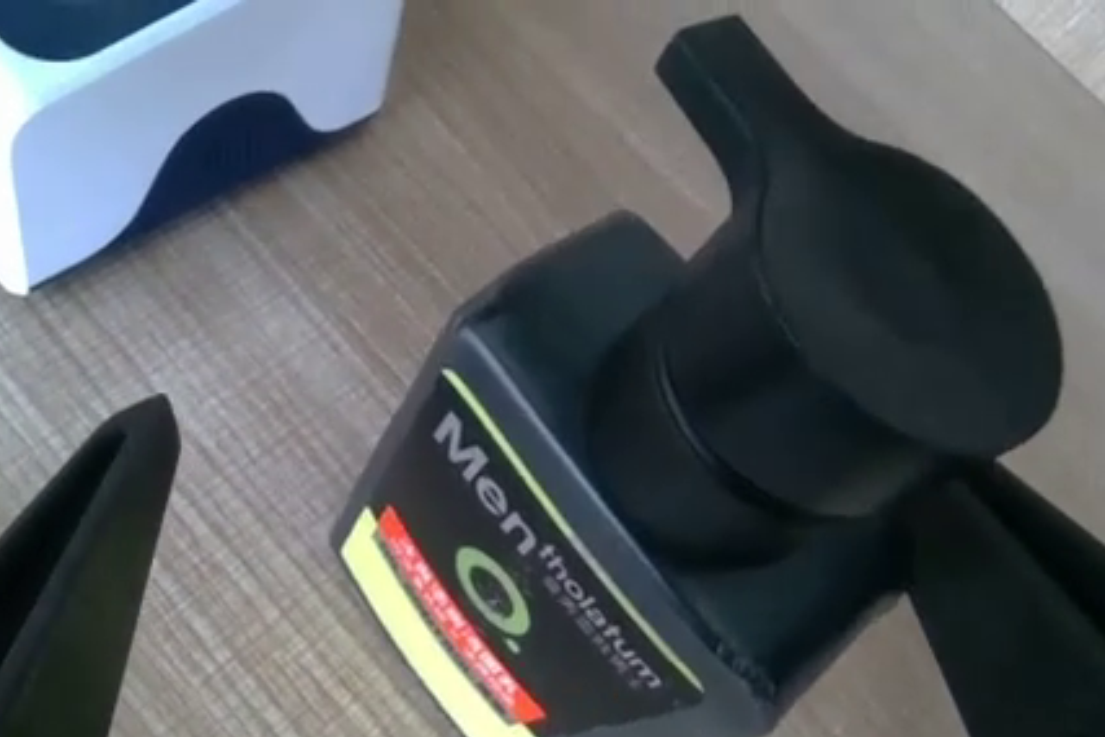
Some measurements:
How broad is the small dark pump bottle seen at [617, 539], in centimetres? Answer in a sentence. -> The estimated width of the small dark pump bottle seen at [617, 539] is 6.3 cm.
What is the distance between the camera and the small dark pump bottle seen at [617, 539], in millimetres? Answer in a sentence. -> The distance from the camera to the small dark pump bottle seen at [617, 539] is 102 mm.
